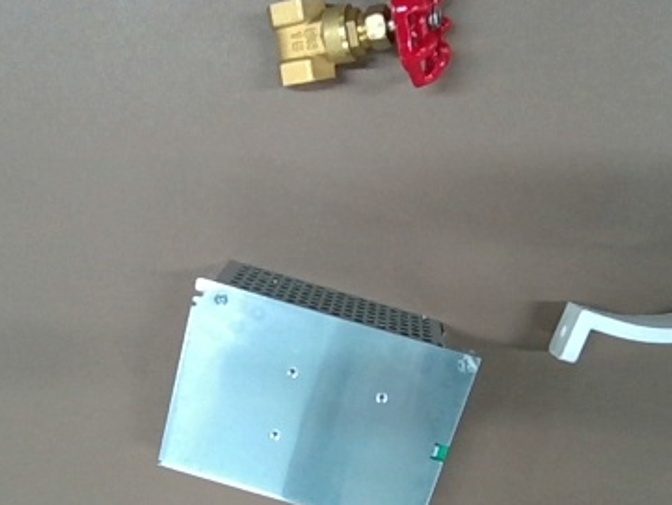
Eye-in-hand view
**Question:** Say whether the red handwheel located at (417, 19) sits closer to the lens than the grey metal box located at (319, 418) does. (Y/N)
**Answer:** Y

**Question:** Compute the depth of the surface at (257, 94) in camera coordinates. Give it in meters.
**Answer:** 0.335 meters

**Question:** How far does the surface at (339, 166) lie from the point of view of this shot? Give it in meters.
**Answer:** 0.339 meters

**Question:** Guess how far the surface at (613, 181) is from the lens. Give it in meters.
**Answer:** 0.330 meters

**Question:** Could you estimate how far the surface at (425, 241) is from the camera? Give it in meters.
**Answer:** 0.344 meters

**Question:** distance the surface at (613, 181) and the grey metal box located at (319, 418)
Give it in meters.
**Answer:** 0.171 meters

**Question:** camera to the surface at (650, 62) distance pls
Give it in meters.
**Answer:** 0.318 meters

**Question:** Less than 0.14 meters from the camera: is that where the surface at (555, 362) is? (Y/N)
**Answer:** N

